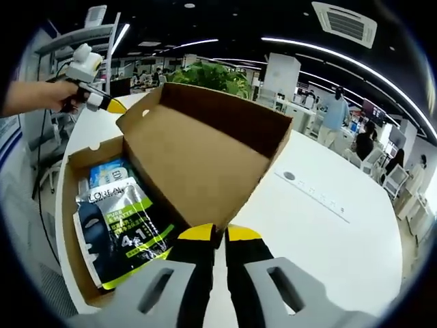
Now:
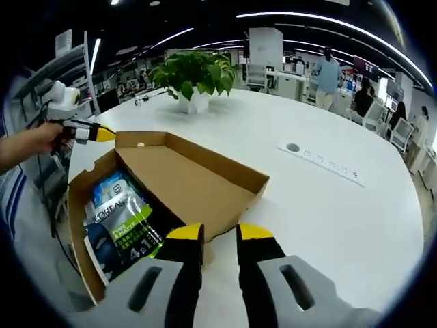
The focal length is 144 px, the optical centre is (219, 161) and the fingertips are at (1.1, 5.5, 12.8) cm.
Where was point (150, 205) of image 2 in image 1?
[150, 198]
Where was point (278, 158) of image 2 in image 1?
[274, 184]
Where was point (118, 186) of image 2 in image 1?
[118, 172]
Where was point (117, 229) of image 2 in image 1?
[113, 213]
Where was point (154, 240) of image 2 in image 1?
[150, 232]
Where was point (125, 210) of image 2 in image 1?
[123, 197]
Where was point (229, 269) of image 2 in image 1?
[217, 271]
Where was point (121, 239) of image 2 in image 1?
[114, 224]
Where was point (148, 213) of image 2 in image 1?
[148, 205]
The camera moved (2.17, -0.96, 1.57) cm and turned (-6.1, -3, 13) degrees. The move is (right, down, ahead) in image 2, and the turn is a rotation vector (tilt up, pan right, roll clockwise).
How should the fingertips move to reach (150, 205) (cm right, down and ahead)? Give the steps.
Same point in image 1: (150, 198)
Lens distortion: too large to triangulate
Depth ≈ 18.5 cm
Right of the camera ≈ -9.9 cm
Down from the camera ≈ 6.4 cm
Offset = (right, down, depth) − fingertips = (-9.9, 6.4, 18.5) − (1.1, 5.5, 12.8) = (-11.0, 0.9, 5.7) cm
Would the fingertips close on that exact spot? no
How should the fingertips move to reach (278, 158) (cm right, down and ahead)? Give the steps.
Same point in image 1: (274, 184)
Lens distortion: small
Corrected for the turn = (274, 184) rotated by (6.1, 3, -13) degrees = (284, 155)
Shift in x = 284 − 278 = 6 px, too small to triangulate
Depth ≈ 33.9 cm
Right of the camera ≈ 14.9 cm
Down from the camera ≈ -0.6 cm
Offset = (right, down, depth) − fingertips = (14.9, -0.6, 33.9) − (1.1, 5.5, 12.8) = (13.8, -6.1, 21.1) cm
Would the fingertips close on that exact spot? no
